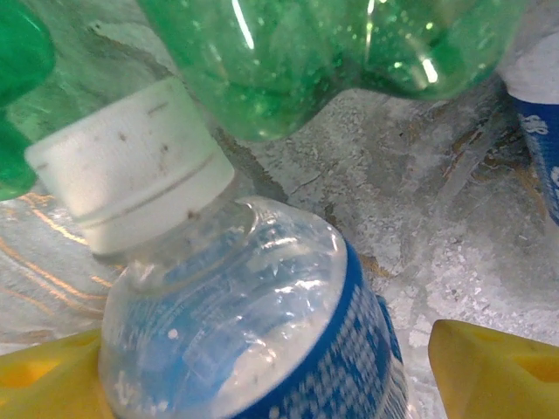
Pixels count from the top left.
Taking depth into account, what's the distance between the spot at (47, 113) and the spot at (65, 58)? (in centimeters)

About 1.5 centimeters.

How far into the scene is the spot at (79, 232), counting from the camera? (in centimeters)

About 10.2 centimeters.

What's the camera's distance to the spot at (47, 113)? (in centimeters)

About 8.9 centimeters.

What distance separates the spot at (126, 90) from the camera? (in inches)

About 3.5 inches.

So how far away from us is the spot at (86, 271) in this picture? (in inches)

About 4.2 inches.

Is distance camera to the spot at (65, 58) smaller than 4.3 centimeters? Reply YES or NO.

NO.

